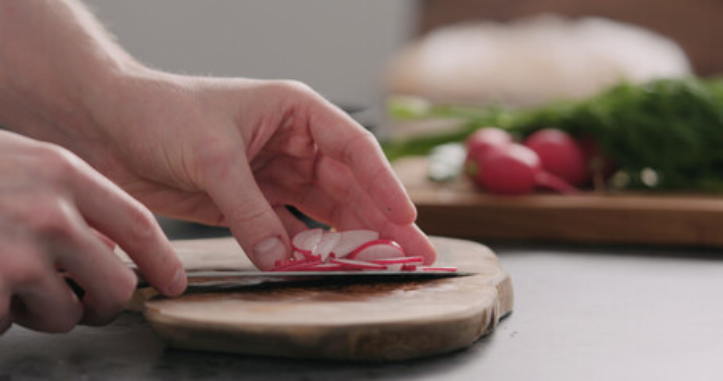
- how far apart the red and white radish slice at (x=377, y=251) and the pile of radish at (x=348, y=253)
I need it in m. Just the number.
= 0.014
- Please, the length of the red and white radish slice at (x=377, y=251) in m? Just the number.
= 0.025
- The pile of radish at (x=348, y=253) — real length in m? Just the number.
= 0.083
